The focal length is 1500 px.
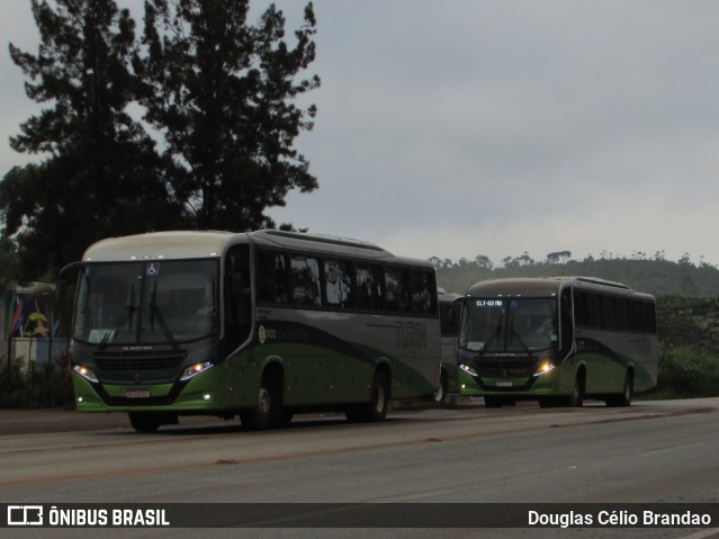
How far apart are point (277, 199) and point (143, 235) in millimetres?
28276

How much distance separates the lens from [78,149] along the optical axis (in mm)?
50340

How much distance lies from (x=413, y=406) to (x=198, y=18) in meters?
18.2

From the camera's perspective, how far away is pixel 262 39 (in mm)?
52999

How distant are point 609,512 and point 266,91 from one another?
4164 centimetres

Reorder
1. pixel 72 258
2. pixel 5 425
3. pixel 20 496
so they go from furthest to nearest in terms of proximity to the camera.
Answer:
pixel 72 258, pixel 5 425, pixel 20 496

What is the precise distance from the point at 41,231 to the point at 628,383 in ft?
66.4

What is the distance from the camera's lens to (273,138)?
173 feet

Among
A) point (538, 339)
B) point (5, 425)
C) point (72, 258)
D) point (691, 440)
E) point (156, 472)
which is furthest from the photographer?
point (72, 258)

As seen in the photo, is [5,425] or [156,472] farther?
[5,425]

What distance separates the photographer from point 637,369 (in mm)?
45597

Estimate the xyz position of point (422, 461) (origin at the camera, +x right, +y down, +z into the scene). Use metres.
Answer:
(0.72, 2.21, 17.22)

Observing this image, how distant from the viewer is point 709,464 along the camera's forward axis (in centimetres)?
1750

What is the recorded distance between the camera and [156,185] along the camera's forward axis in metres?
51.8

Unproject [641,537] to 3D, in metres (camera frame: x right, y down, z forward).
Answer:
(2.05, 1.95, 10.88)

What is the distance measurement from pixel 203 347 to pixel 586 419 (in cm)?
879

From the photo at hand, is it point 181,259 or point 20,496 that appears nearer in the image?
point 20,496

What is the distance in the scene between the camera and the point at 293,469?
16.0 meters

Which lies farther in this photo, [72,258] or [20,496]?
[72,258]

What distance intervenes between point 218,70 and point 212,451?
34.4m

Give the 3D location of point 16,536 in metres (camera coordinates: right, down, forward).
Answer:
(-2.36, 1.84, 10.31)

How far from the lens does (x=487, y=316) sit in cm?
3928

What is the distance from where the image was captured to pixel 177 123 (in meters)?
51.5
